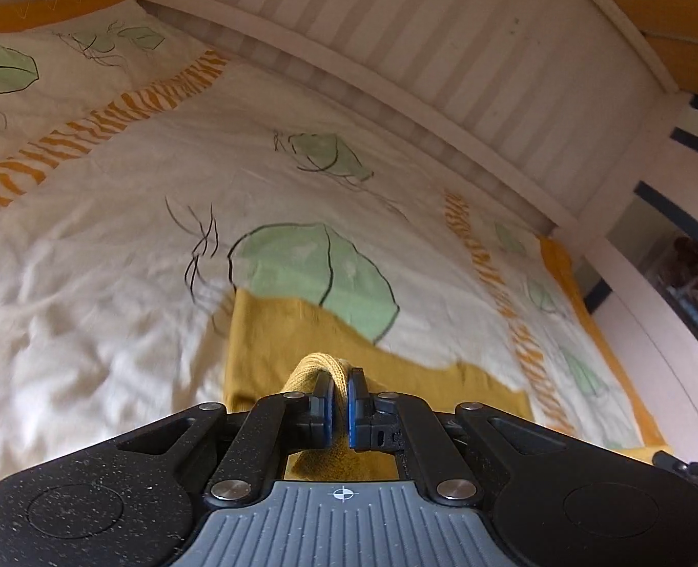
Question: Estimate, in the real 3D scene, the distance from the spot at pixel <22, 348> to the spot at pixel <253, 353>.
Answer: Approx. 210 mm.

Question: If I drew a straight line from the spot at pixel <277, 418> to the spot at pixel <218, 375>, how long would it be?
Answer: Approx. 245 mm.

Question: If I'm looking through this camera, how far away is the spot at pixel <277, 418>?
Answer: Approx. 88 mm.

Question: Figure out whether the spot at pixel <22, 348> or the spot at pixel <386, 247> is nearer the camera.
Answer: The spot at pixel <22, 348>.

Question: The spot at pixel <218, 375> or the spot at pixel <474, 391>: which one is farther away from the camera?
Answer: The spot at pixel <474, 391>.

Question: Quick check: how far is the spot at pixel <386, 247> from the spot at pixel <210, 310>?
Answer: Approx. 387 mm.

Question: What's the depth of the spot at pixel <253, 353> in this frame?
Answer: Approx. 345 mm.

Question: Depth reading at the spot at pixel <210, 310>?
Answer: Approx. 359 mm.

